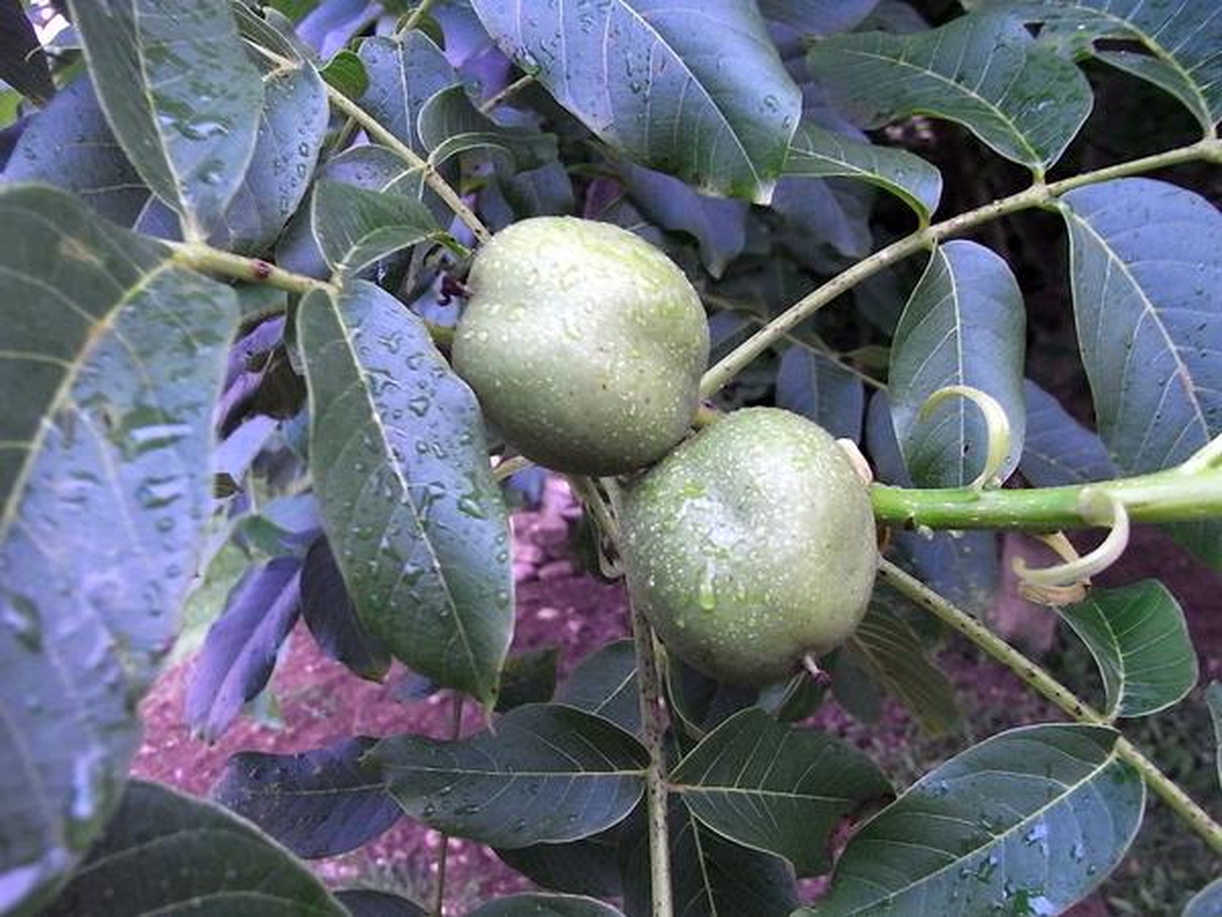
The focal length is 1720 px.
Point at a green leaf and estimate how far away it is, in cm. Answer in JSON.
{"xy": [408, 490], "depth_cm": 26.5}
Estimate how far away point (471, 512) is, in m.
0.267
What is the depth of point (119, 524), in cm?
23.0
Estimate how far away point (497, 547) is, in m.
0.267
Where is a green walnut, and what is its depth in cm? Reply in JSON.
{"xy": [752, 547], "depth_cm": 29.8}
